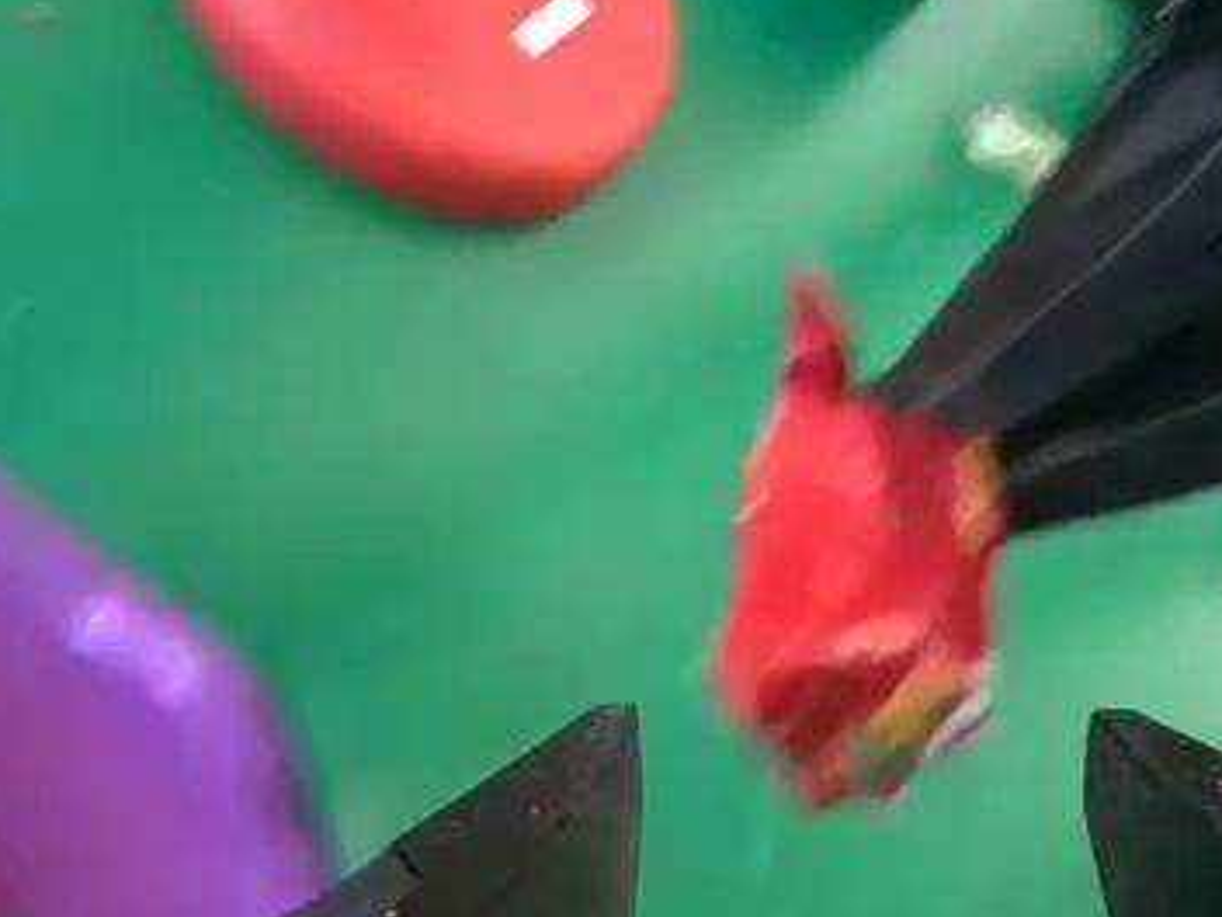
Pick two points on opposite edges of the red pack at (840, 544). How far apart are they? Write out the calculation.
Actual size ≈ 3.0 cm
Opposite edges: (736, 532), (994, 563)
Size in the image = √((994 - 736)² + (563 - 532)²) = 260 px
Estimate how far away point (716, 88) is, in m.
0.404
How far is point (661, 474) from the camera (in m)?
0.351
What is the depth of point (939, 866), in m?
0.392
